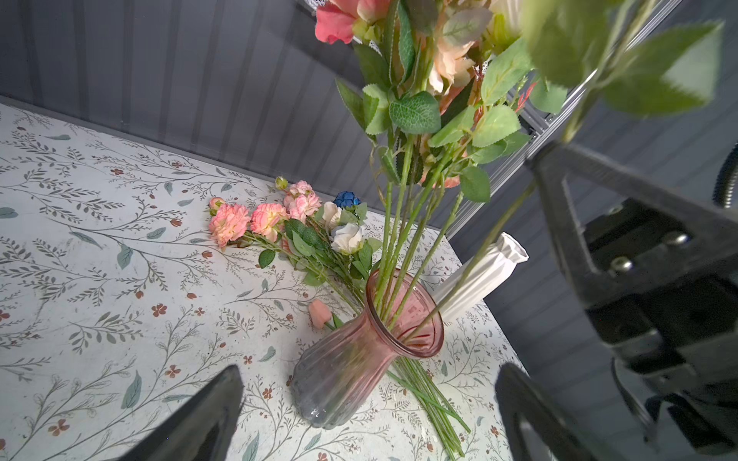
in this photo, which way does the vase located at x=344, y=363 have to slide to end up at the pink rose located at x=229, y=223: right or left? left
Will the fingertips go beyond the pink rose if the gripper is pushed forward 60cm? yes
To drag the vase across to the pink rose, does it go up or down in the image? up
